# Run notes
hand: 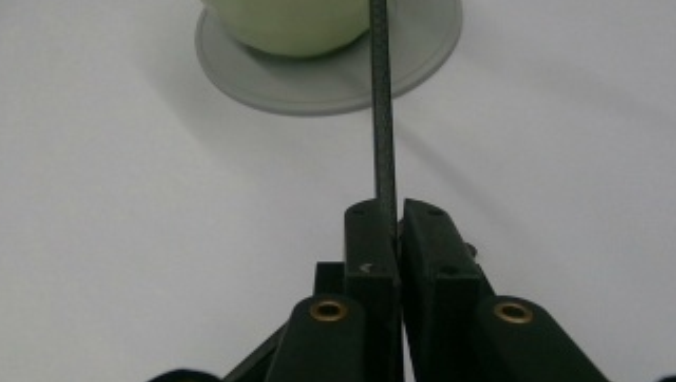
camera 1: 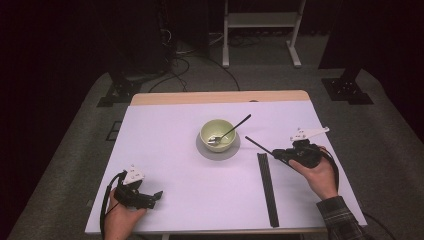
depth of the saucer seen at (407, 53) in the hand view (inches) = 10
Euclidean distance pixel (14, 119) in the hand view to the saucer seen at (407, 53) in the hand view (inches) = 9
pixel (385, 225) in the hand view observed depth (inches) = 4
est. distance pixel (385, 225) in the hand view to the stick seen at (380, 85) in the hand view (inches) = 2
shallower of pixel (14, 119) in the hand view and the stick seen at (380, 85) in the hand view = stick seen at (380, 85) in the hand view
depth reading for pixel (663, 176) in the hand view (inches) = 8
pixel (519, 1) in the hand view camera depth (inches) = 11
